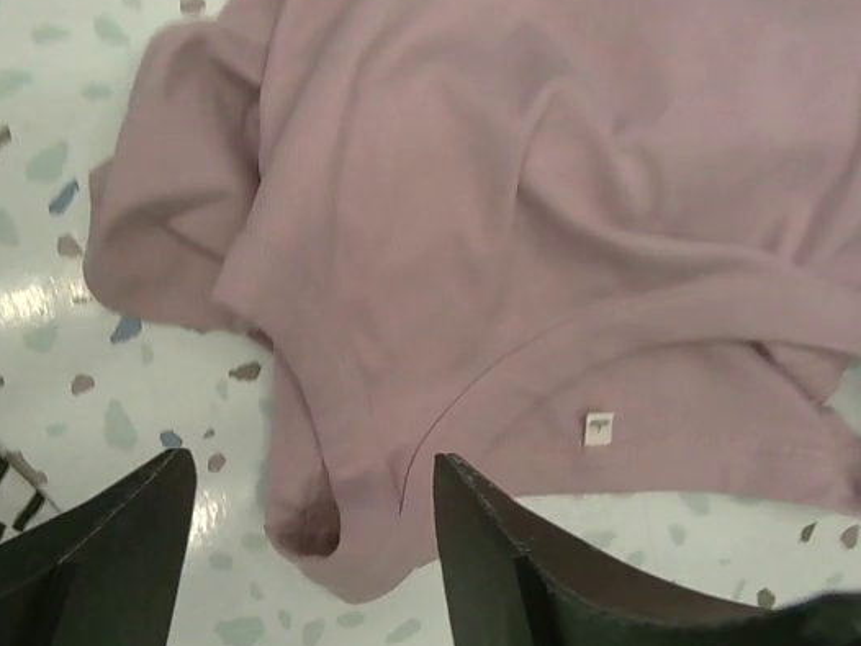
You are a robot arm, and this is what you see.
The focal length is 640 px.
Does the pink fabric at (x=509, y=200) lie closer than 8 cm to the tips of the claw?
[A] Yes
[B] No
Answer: [B]
